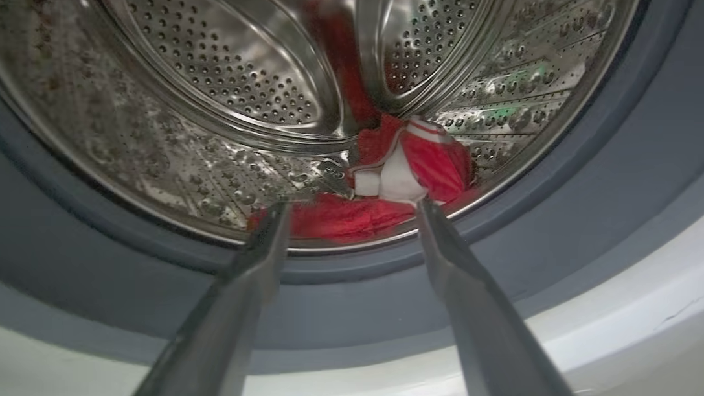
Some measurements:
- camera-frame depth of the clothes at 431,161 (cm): 30.9
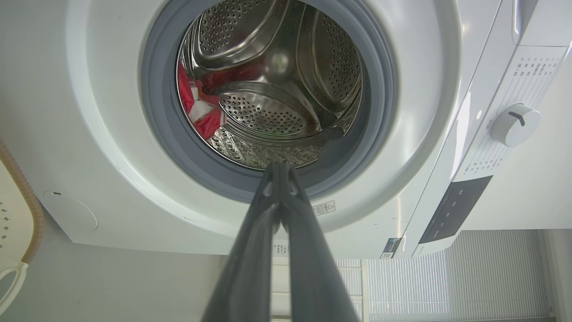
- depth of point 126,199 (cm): 38.2
